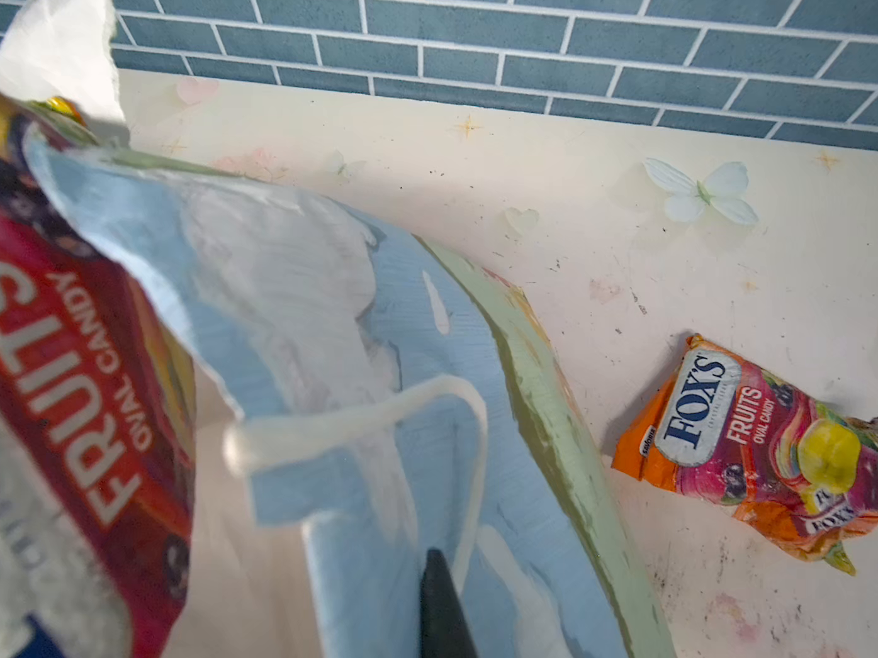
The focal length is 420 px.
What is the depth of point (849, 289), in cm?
38.3
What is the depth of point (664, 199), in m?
0.43
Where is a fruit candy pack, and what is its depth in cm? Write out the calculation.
Pixel: (732, 439)
Edge pixels: (739, 520), (791, 385)
Size in pixels = √((791 - 739)² + (520 - 385)²) = 145 px
Real size ≈ 9.5 cm
Distance from the camera = focal length · real size / size in pixels = 420 · 9.5 / 145 = 27.5 cm
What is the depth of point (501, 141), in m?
0.47
